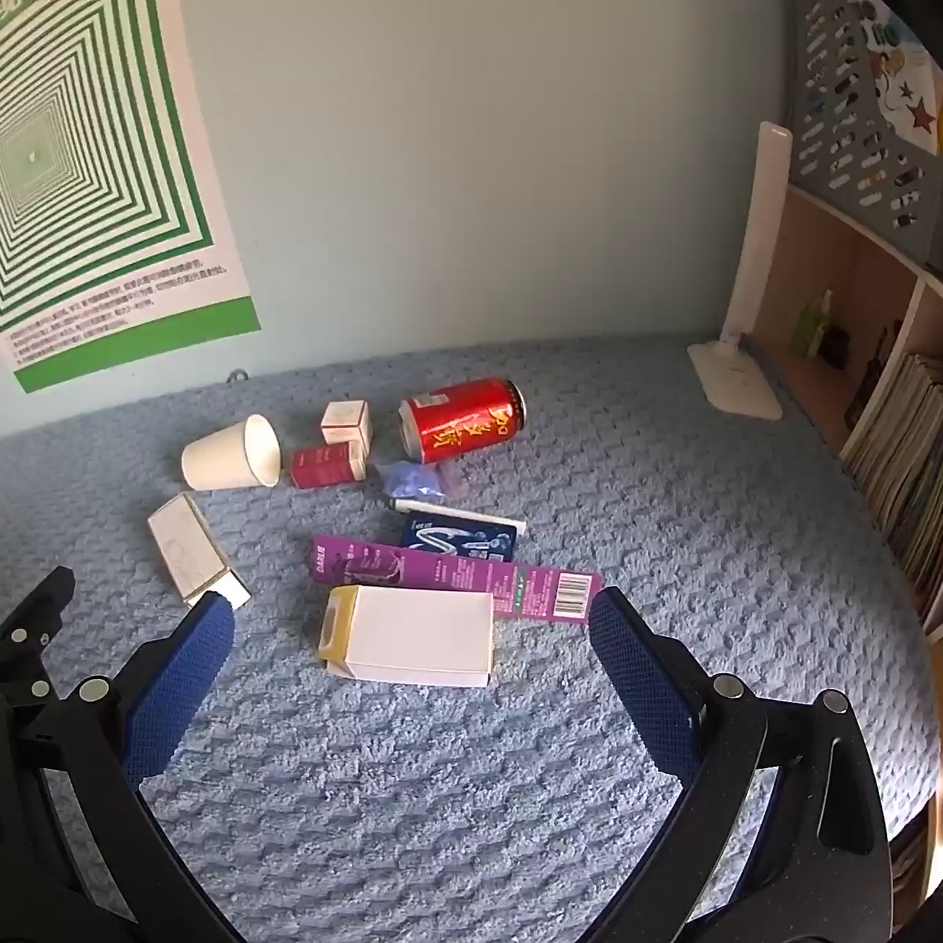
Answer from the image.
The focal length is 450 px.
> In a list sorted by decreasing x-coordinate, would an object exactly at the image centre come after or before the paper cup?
before
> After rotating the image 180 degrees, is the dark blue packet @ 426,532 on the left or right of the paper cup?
left
